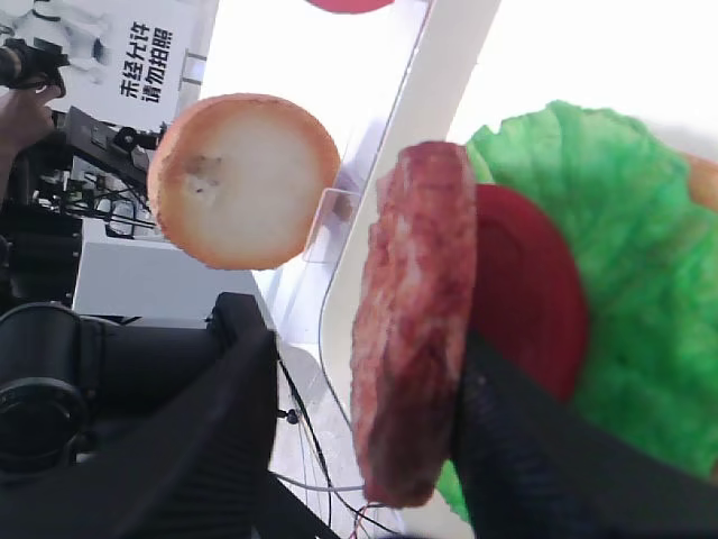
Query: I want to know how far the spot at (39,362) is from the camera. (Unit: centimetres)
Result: 36.1 cm.
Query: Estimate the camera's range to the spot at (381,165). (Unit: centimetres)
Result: 23.4 cm.
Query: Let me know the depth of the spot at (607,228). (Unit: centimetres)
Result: 13.6 cm.
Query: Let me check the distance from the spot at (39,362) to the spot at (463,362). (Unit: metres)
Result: 0.348 m.
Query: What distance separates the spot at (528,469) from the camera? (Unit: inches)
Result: 2.8 in.
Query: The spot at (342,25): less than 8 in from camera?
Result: No.
